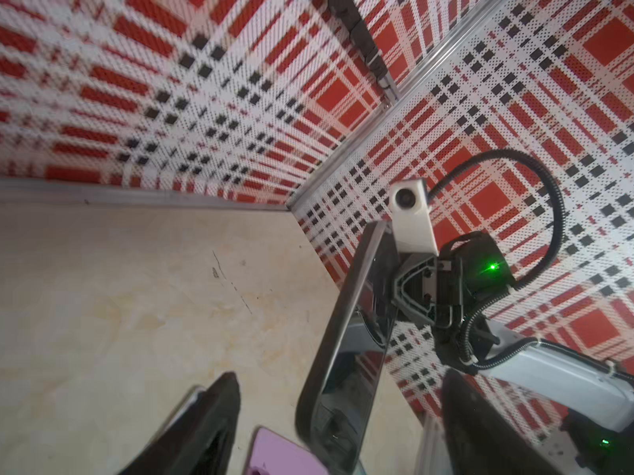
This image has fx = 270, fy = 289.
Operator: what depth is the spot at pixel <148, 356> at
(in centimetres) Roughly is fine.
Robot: Estimated at 37cm.
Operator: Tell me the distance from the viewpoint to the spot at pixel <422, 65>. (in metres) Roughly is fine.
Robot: Its depth is about 0.69m.
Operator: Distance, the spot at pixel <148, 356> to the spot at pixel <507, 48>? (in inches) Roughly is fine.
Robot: 37in
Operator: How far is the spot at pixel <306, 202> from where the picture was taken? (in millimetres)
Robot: 924mm from the camera.
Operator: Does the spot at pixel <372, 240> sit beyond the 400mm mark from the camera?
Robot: no
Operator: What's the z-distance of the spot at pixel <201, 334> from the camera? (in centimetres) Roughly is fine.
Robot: Depth: 44cm.
